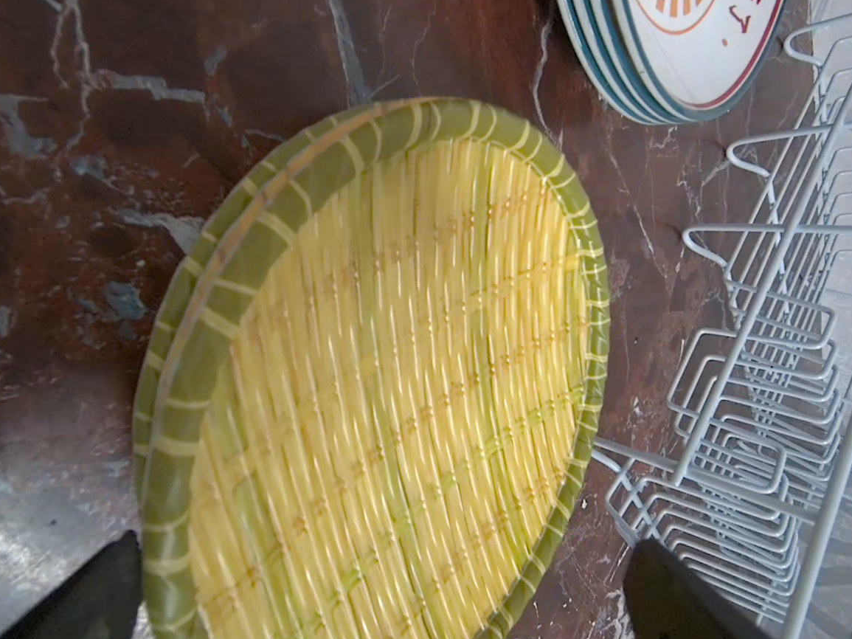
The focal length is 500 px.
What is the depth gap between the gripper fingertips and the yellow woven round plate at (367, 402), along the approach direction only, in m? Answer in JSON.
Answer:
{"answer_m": 0.058}
